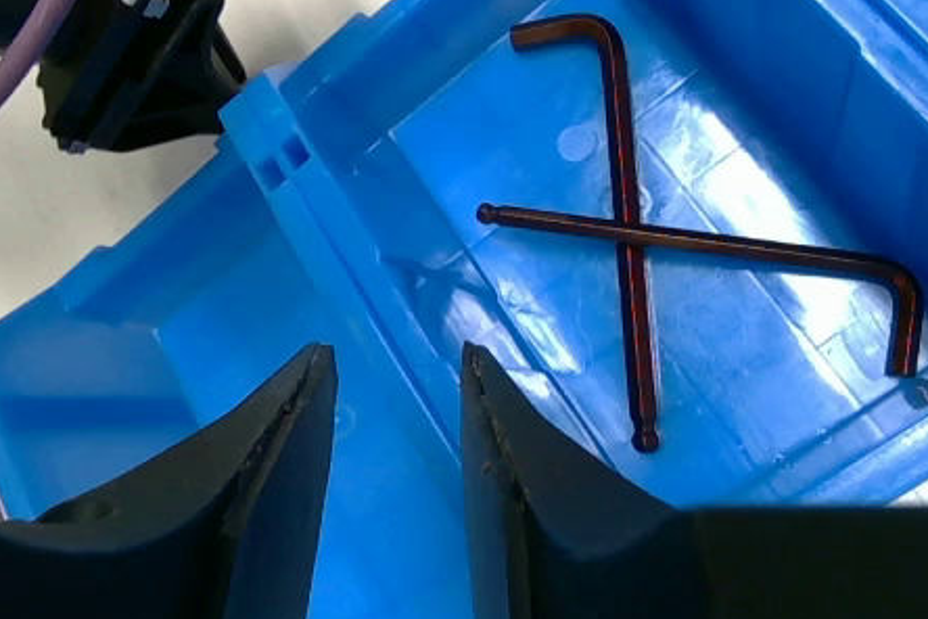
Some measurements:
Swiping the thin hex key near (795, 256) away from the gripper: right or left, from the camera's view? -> right
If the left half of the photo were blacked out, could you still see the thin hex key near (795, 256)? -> yes
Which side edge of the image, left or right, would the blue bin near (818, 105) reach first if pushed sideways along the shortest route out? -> right
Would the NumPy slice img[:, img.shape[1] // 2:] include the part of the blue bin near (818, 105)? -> yes
